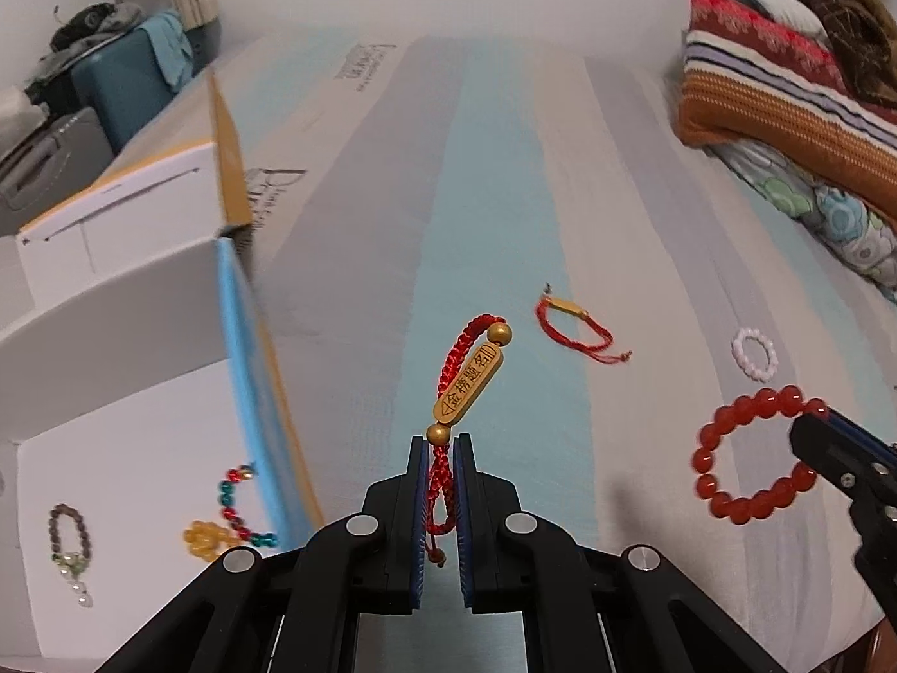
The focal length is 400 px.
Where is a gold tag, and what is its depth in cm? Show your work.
Location: (482, 365)
Endpoints: (440, 422), (496, 345)
Span in the image = √((496 − 440)² + (422 − 345)²) = 95 px
Physical span ≈ 3.0 cm
Depth = focal length × physical span ÷ span in the image = 400 × 3.0 ÷ 95 = 12.6 cm
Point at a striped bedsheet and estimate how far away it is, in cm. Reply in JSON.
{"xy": [425, 179], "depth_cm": 46.2}
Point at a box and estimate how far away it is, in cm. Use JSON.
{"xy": [100, 348], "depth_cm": 22.0}
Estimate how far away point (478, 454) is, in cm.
26.9
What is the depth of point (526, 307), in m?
0.347
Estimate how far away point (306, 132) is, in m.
0.539
